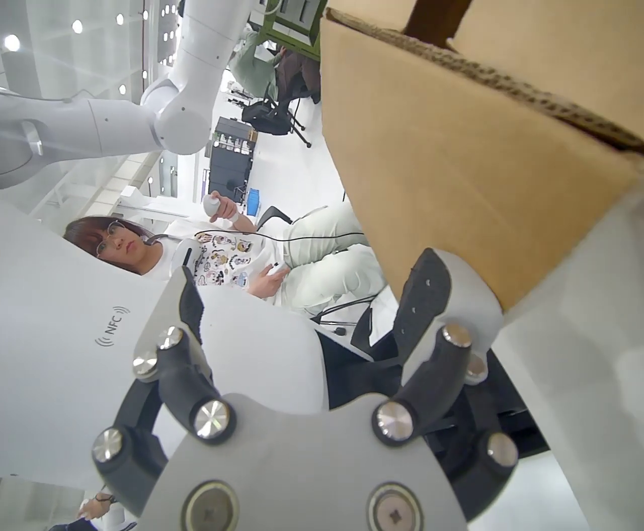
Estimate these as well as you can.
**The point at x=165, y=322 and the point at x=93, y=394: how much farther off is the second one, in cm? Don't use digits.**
nine centimetres

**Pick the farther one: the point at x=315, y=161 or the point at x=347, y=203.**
the point at x=315, y=161

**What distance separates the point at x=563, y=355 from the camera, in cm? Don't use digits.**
fifteen centimetres

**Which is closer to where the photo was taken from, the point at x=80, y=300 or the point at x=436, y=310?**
the point at x=436, y=310

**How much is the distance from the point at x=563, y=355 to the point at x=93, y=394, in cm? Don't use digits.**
thirty-five centimetres

